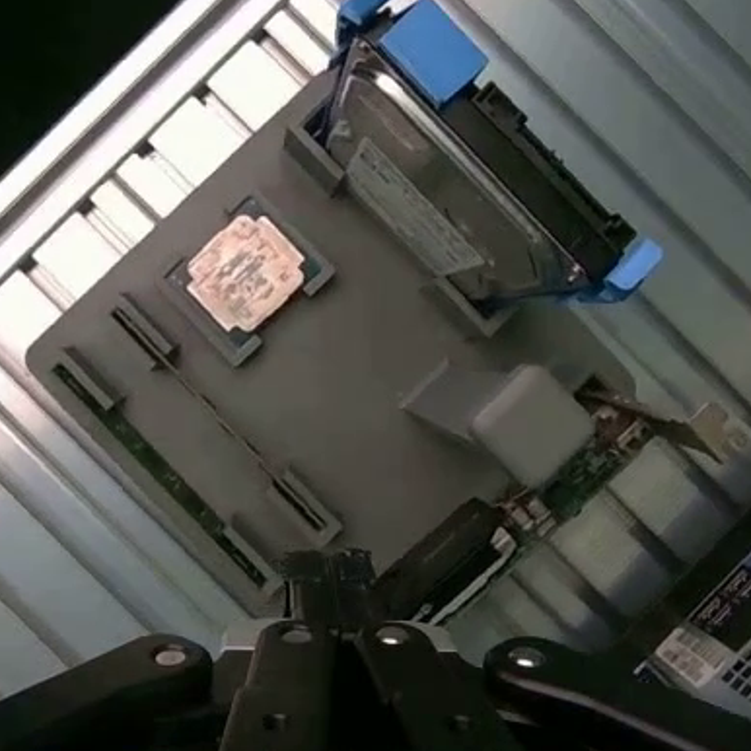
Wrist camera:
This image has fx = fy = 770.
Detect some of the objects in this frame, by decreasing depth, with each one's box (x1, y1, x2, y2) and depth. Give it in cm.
- CPU processor: [163, 197, 333, 366], 35.1 cm
- green circuit board: [54, 366, 267, 588], 34.6 cm
- green circuit board: [539, 403, 654, 523], 29.0 cm
- hard drive: [325, 35, 636, 304], 23.1 cm

